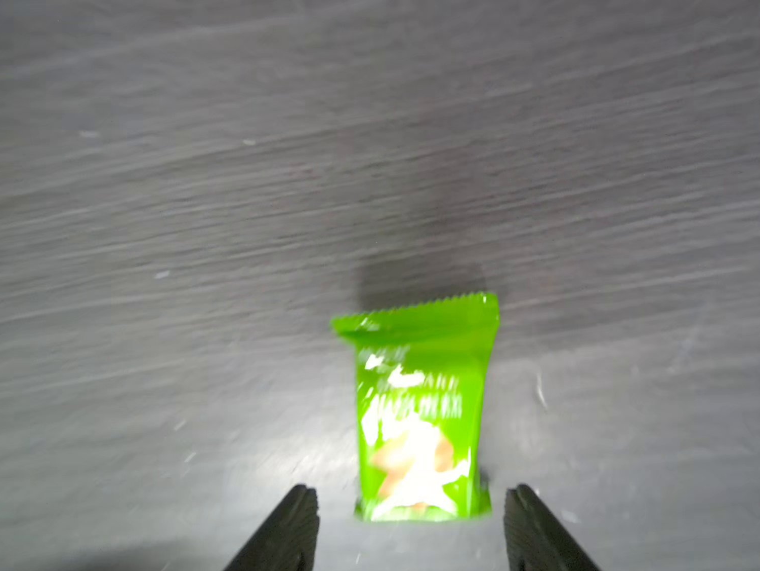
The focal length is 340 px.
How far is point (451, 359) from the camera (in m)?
0.112
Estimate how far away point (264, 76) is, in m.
0.109
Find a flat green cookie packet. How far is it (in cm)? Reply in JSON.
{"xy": [419, 405], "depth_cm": 11.6}
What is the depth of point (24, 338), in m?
0.134
